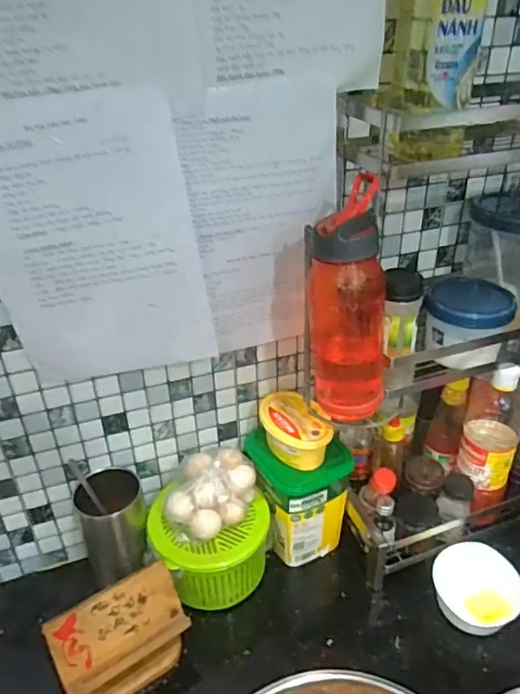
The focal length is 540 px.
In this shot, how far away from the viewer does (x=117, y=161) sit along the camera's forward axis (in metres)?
0.51

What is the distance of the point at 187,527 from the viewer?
2.232 ft

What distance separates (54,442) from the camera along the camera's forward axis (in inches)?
26.85

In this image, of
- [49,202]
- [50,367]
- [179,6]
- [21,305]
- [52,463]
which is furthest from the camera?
[52,463]

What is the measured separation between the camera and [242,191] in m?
0.57

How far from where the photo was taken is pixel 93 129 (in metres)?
0.50

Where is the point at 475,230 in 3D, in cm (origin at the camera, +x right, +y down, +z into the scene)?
(28.6, -15.5, 71.3)

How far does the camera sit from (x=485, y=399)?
2.402 feet

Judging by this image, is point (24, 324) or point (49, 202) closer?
point (49, 202)

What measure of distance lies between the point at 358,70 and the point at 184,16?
18.3cm

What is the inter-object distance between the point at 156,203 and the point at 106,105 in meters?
0.10

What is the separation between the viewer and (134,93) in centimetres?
48.8

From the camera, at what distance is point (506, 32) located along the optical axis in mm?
627

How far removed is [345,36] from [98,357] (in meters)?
0.43

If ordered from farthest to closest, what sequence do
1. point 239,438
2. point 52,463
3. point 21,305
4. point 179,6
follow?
1. point 239,438
2. point 52,463
3. point 21,305
4. point 179,6

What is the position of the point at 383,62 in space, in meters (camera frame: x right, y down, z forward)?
(0.132, -0.303, 0.573)

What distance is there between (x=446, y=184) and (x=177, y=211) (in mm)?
369

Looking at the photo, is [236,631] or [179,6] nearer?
[179,6]

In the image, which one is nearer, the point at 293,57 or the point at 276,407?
the point at 293,57

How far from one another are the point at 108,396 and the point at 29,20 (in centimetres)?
40.3

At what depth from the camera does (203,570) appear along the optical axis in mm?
669

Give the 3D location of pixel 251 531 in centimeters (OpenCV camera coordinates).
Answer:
(-1.0, 24.0, 70.0)

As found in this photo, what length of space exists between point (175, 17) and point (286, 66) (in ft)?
0.38
